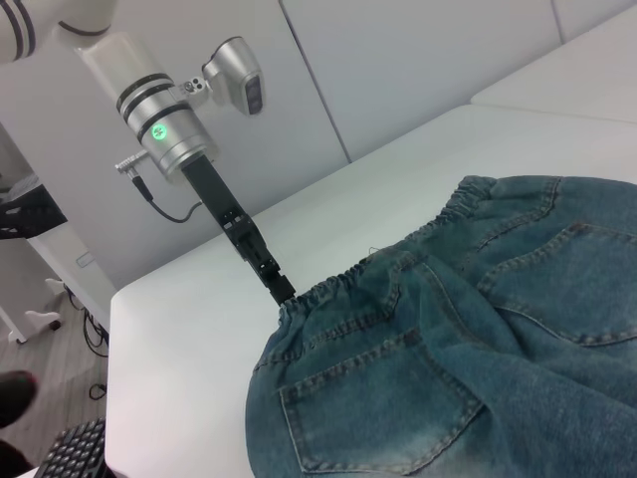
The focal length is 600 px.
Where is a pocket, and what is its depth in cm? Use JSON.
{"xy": [385, 410], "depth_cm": 39.1}
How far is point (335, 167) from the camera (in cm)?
92.6
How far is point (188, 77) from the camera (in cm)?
81.7
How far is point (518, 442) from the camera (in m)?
0.309
